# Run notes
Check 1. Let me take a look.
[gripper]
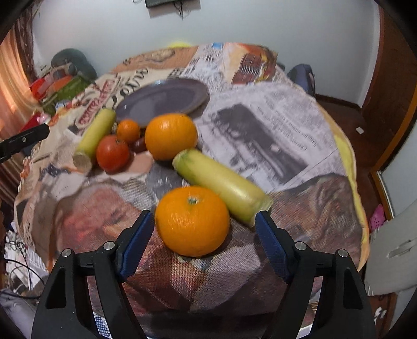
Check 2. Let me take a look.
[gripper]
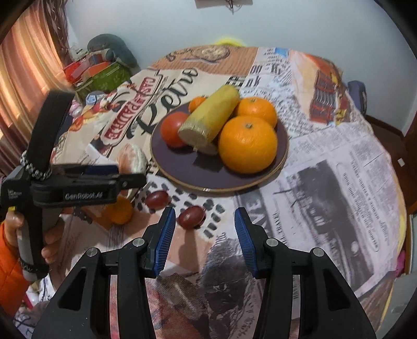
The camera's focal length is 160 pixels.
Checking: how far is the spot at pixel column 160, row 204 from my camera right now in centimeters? Around 17.3 cm.
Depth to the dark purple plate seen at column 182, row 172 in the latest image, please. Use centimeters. I'd estimate 19.2 cm.
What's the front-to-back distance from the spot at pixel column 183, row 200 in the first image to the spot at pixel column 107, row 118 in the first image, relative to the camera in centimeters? The spot at pixel column 107, row 118 in the first image is 9.6 cm farther back.
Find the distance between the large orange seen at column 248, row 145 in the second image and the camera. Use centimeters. I'd estimate 15.0 cm.
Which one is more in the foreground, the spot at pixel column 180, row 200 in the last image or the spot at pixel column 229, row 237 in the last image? The spot at pixel column 229, row 237 in the last image is closer to the camera.
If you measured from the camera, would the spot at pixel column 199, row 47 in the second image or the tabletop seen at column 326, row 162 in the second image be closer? Closer: the tabletop seen at column 326, row 162 in the second image
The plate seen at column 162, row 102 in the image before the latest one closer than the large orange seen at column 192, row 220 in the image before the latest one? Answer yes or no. no
